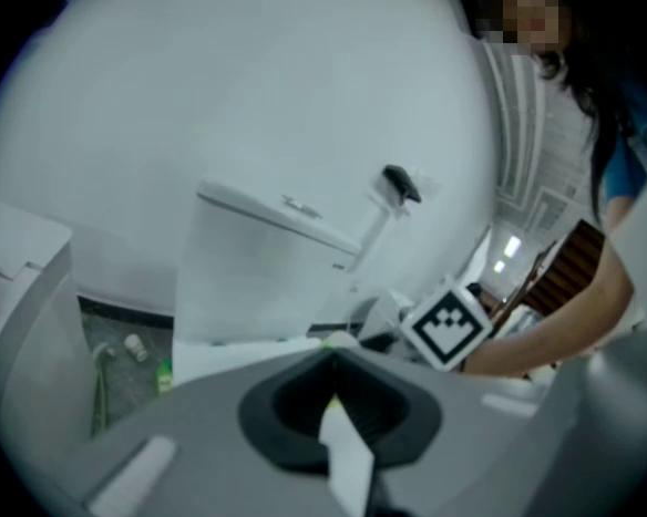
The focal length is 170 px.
Operator: What depth would a depth sensor at the camera report for the small black fitting at (x=399, y=184)?
[A] 0.78 metres [B] 1.20 metres
Robot: [A] 0.78 metres
Operator: Measure how far the small black fitting at (x=399, y=184) and point (x=435, y=165) are from each other.
[A] 0.08 metres [B] 0.42 metres [C] 0.25 metres [D] 0.14 metres
Robot: [B] 0.42 metres
Operator: What distance separates point (x=198, y=194) from the camera?
[A] 0.19 metres [B] 0.33 metres
Robot: [A] 0.19 metres
Operator: Which object has the greater depth, point (x=347, y=282) or point (x=319, y=174)?
[A] point (x=319, y=174) [B] point (x=347, y=282)
Robot: [B] point (x=347, y=282)
Operator: Give the 3D distance separating point (x=472, y=175) and point (x=198, y=194).
[A] 1.03 metres [B] 2.05 metres
Robot: [B] 2.05 metres
Operator: What depth would a depth sensor at the camera report for point (x=360, y=134)?
[A] 0.59 metres [B] 0.33 metres
Robot: [A] 0.59 metres
Operator: Report the depth value at point (x=435, y=165).
[A] 0.48 metres [B] 0.89 metres [C] 1.66 metres [D] 3.11 metres
Robot: [B] 0.89 metres
